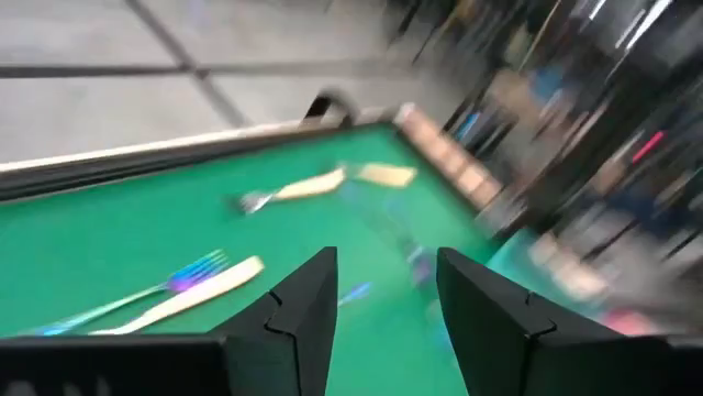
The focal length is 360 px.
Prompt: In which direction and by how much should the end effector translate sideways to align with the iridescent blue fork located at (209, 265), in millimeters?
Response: It comes to 161 millimeters to the left.

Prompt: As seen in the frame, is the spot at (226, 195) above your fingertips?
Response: Yes.

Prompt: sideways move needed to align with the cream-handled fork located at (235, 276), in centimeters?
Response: It comes to 13.4 centimeters to the left.

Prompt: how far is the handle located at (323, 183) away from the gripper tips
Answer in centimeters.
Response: I'd put it at 43.5 centimeters.

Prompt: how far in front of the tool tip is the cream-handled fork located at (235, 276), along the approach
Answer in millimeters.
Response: Around 219 millimeters to go.

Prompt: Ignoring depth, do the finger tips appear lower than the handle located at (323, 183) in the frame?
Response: Yes.

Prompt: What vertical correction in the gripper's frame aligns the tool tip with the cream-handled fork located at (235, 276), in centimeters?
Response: It's 14.1 centimeters down.

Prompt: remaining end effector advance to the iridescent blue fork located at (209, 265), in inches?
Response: About 8.8 inches along the axis.

